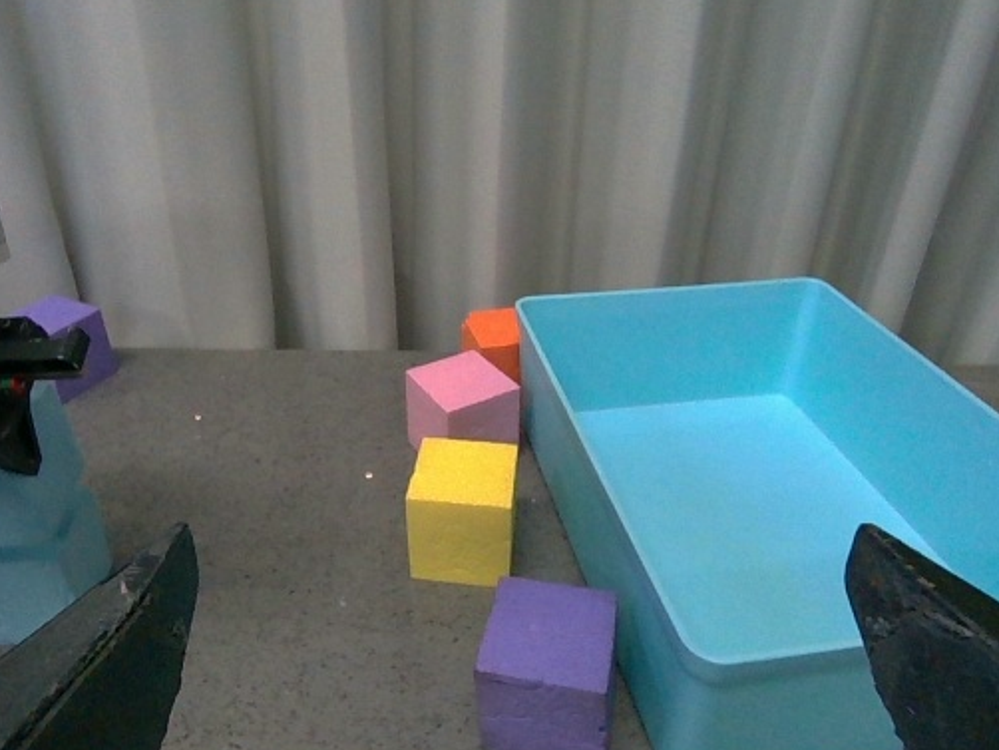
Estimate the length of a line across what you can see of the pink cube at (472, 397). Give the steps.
True size ≈ 7.7 cm
Edge pixels: (406, 400), (517, 395)
Size in pixels = √((517 − 406)² + (400 − 395)²) = 111 px
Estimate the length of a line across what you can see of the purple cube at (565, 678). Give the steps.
True size ≈ 5.9 cm
Edge pixels: (476, 669), (614, 683)
Size in pixels = √((614 − 476)² + (683 − 669)²) = 139 px
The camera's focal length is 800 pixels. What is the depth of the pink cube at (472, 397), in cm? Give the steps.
Depth = focal length × true size / size in pixels = 800 × 7.7 / 111 = 55.5 cm
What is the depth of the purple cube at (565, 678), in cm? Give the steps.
Depth = focal length × true size / size in pixels = 800 × 5.9 / 139 = 34.0 cm
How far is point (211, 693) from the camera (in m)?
0.400
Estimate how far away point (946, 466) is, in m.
0.467
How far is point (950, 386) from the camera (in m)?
0.465
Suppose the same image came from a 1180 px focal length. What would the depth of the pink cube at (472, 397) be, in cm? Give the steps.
Depth = focal length × true size / size in pixels = 1180 × 7.7 / 111 = 81.9 cm
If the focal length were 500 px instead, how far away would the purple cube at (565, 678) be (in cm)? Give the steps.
Depth = focal length × true size / size in pixels = 500 × 5.9 / 139 = 21.2 cm
